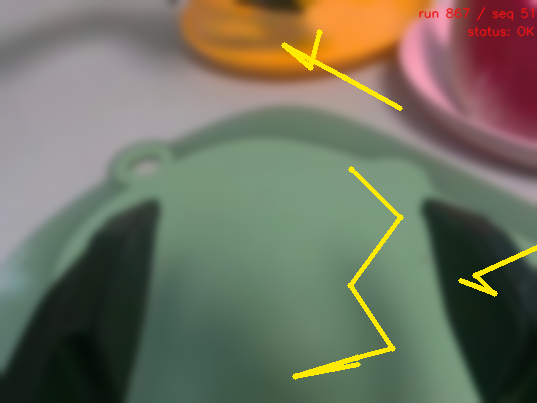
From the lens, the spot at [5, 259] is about 0.222 meters away.
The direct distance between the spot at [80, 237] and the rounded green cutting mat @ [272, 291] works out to 0.106 meters.
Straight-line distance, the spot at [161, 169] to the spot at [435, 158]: 0.152 meters.
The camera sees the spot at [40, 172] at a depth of 0.273 meters.
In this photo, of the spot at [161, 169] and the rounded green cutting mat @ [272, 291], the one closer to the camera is the rounded green cutting mat @ [272, 291].
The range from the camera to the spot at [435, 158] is 0.240 meters.
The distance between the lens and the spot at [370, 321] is 0.177 meters.
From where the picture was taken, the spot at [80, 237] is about 0.229 meters away.
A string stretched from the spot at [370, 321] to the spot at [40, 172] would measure 0.214 meters.
